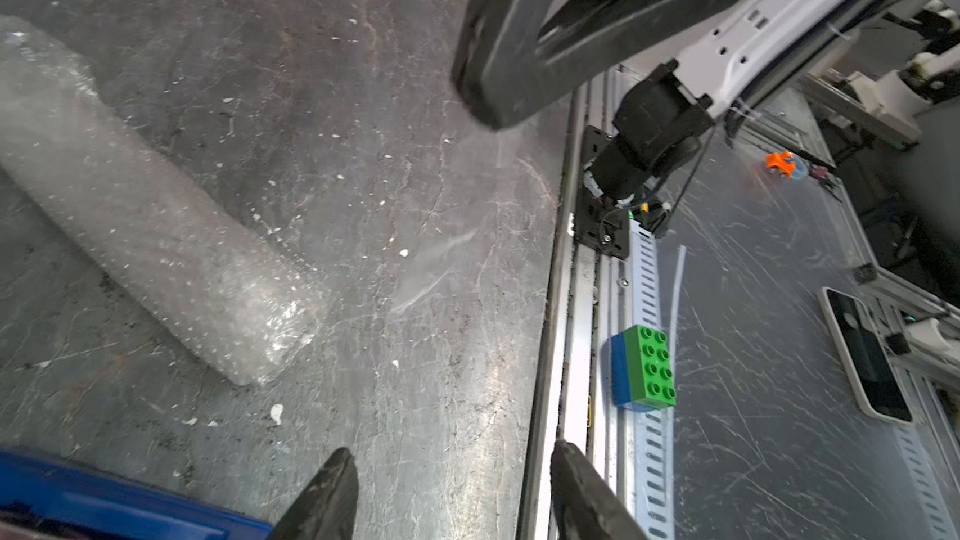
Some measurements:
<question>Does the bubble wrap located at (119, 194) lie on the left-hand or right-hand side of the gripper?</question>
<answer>Pretty sure it's left.</answer>
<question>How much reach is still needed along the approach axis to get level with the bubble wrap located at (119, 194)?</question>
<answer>About 16.6 cm, forward only.</answer>
